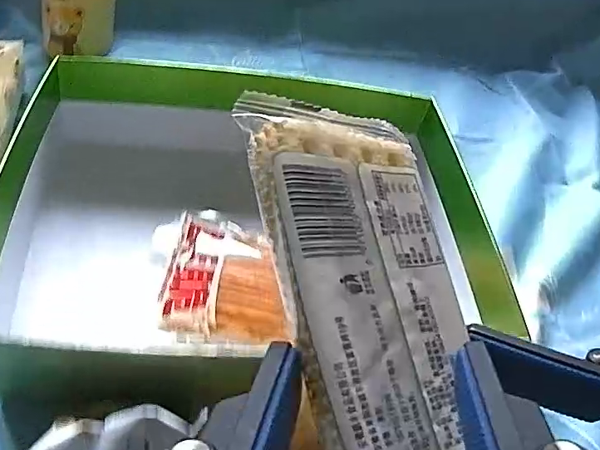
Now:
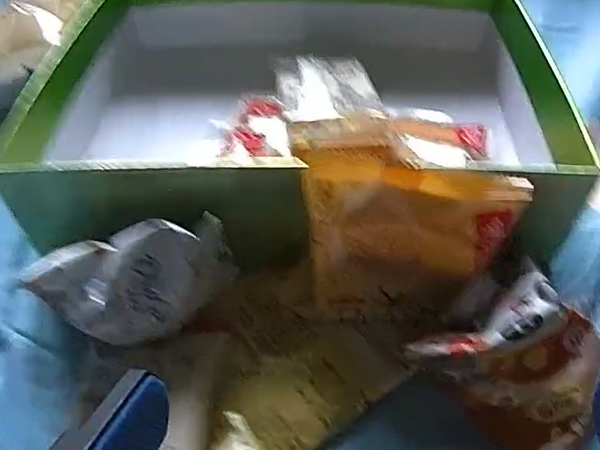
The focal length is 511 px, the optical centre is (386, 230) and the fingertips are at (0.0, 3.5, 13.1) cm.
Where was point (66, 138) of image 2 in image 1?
[4, 265]
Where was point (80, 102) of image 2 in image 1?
[14, 223]
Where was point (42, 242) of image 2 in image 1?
out of view
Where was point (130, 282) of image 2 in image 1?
out of view
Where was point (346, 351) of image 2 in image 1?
out of view
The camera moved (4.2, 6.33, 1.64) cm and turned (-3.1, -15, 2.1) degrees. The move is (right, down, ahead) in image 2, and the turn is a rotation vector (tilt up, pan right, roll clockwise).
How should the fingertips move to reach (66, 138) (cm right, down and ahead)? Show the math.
Match in image 1: (4, 265)
Lens distortion: too large to triangulate
Estimated depth ≈ 24.5 cm
Right of the camera ≈ -18.2 cm
Down from the camera ≈ -5.3 cm
Offset = (right, down, depth) - fingertips = (-18.2, -5.3, 24.5) - (0.0, 3.5, 13.1) = (-18.2, -8.8, 11.4) cm
If I closed now, would that point be between the fingertips? no
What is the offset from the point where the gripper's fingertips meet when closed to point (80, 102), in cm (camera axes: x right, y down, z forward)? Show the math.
Match in image 1: (14, 223)
Lens distortion: too large to triangulate
Estimated depth ≈ 25.9 cm
Right of the camera ≈ -18.4 cm
Down from the camera ≈ -7.7 cm
Offset = (right, down, depth) - fingertips = (-18.4, -7.7, 25.9) - (0.0, 3.5, 13.1) = (-18.4, -11.2, 12.8) cm
If I closed now, would that point be between the fingertips? no
